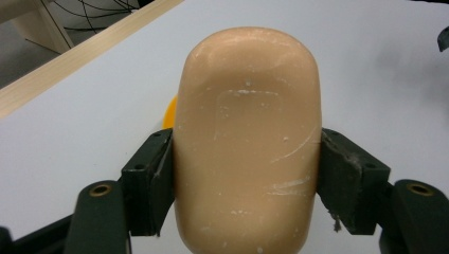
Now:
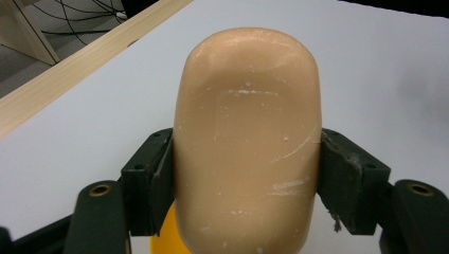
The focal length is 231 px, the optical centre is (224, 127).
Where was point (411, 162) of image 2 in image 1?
[375, 112]
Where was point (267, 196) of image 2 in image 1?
moved
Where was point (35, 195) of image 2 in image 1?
[76, 124]
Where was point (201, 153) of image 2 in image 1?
moved
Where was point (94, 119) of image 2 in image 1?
[119, 76]
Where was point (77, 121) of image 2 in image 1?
[106, 77]
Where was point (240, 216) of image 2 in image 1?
moved
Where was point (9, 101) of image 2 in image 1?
[50, 66]
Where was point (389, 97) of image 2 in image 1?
[365, 66]
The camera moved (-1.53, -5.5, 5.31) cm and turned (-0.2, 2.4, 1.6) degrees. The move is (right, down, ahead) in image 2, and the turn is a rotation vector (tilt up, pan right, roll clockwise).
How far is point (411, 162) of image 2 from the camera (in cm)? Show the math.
In image 1: (375, 112)
Lens distortion: small
Corrected for the turn = (375, 112) rotated by (0.2, -2.4, -1.6) degrees = (361, 108)
Parallax in y = 108 - 162 = -54 px
Pixels from centre = 108 - 127 = -19 px
Depth = (focal length · move down - pixels from centre · move ahead) / parallax = (231 · (-5.5) - (-19) · 5.31) / (-54) = (-1270.5 - (-100.89)) / (-54) = -1169.61 / (-54) = 21.7 cm
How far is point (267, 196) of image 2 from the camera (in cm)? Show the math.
In image 1: it moved, so can't triangulate
Depth by eye ≈ 7.9 cm
